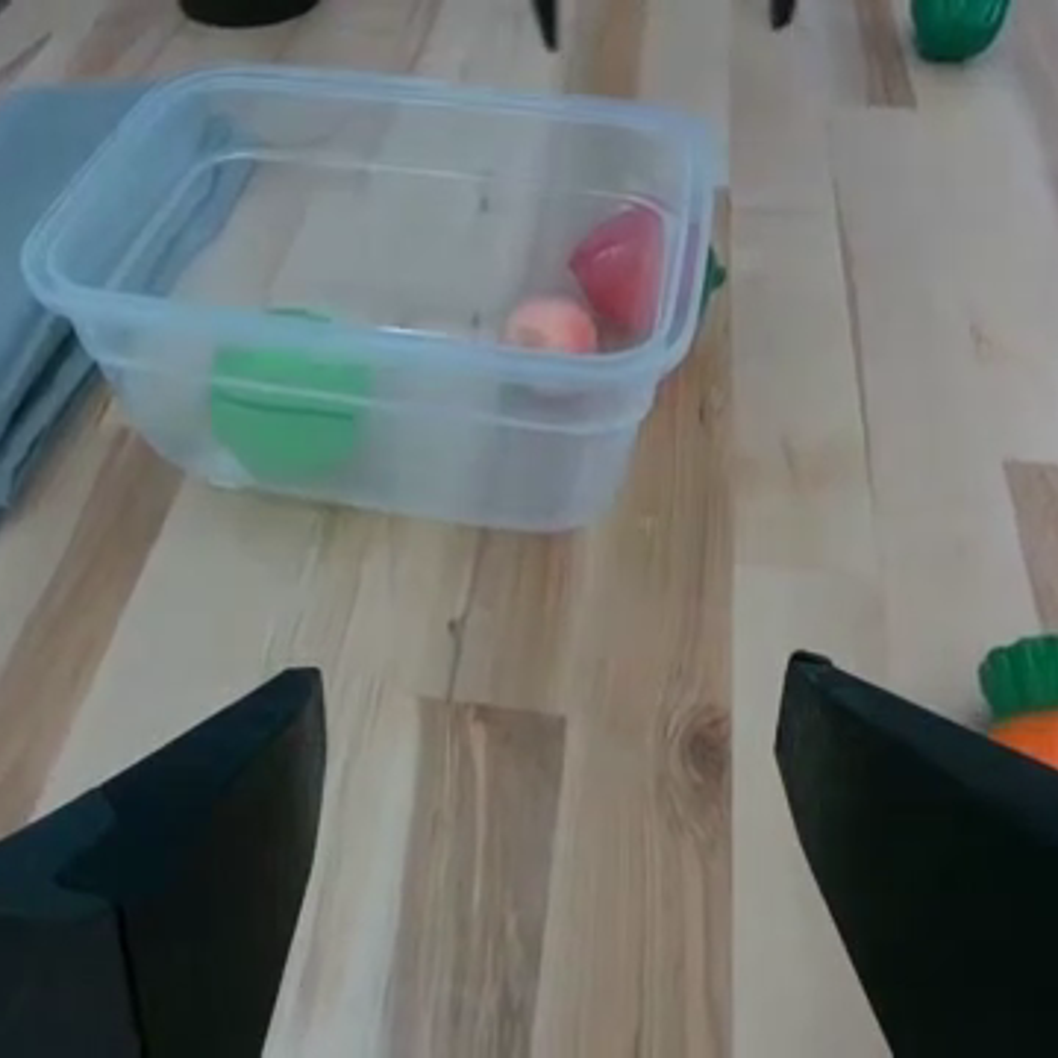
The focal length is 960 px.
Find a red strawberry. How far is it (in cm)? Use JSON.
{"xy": [612, 263], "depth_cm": 31.5}
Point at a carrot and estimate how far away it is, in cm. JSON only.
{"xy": [1050, 677], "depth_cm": 23.1}
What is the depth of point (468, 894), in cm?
22.9
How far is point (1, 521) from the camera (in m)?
0.301
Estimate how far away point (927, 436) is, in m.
0.320
